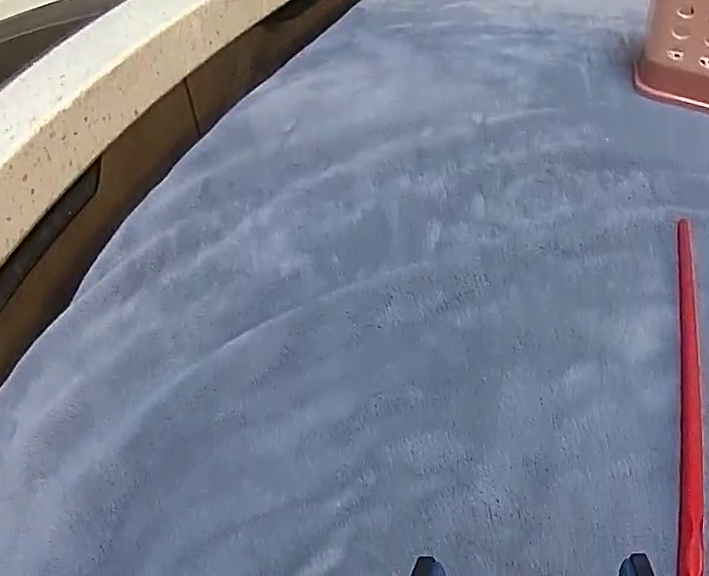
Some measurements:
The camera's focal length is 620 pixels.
How far away from the viewer does the red chopstick at (690, 420) sit? ~175 mm.
How far away from the viewer does the point at (189, 273) sit? ~266 mm.
How far away from the viewer does the point at (440, 475) sit? ~179 mm.
How far away from the viewer does the point at (583, 6) sit? ~450 mm.
How far away from the viewer does the point at (395, 555) sit? ~164 mm.
How far away from the viewer does the point at (687, 359) sit? ~193 mm.
